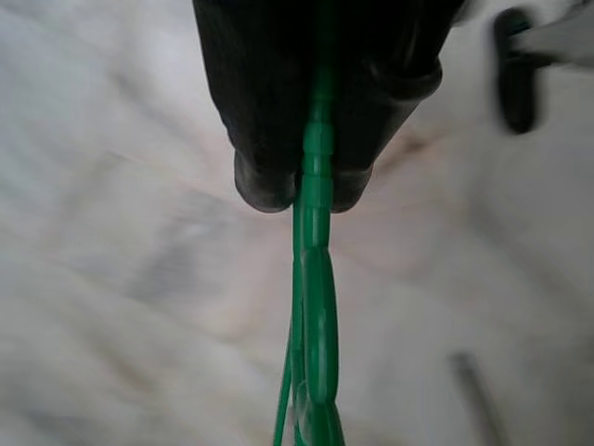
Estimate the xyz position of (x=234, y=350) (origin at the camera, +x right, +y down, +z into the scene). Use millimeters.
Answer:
(-119, 232, 702)

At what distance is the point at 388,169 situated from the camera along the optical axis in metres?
0.602

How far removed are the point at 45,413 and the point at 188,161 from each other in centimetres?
61.1

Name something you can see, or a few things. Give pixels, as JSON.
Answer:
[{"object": "green hanger", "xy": [314, 307]}]

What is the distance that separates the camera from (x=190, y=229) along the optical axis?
661mm

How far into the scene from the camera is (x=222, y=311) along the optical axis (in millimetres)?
691

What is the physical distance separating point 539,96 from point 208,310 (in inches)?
25.52

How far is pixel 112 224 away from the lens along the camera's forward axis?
69.0 centimetres

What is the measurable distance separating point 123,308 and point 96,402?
0.698 feet

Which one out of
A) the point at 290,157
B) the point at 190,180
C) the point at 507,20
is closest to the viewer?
the point at 290,157

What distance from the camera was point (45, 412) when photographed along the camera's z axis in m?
0.755

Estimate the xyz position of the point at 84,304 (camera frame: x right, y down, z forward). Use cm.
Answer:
(-41.4, 14.8, 71.8)

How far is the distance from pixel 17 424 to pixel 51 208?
463 mm

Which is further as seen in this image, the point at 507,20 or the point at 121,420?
the point at 121,420

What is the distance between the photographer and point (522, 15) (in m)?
0.508

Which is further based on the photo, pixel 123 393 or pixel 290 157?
pixel 123 393

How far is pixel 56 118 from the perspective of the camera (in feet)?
2.256

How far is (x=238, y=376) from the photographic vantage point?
0.709m
